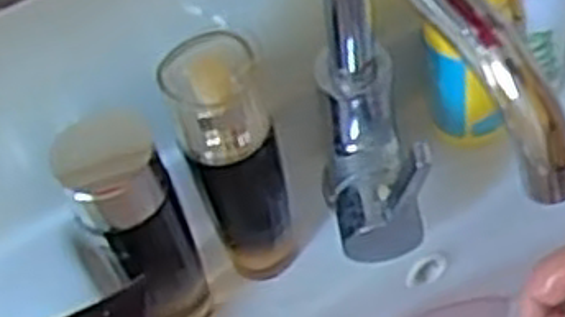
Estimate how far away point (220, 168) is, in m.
0.510
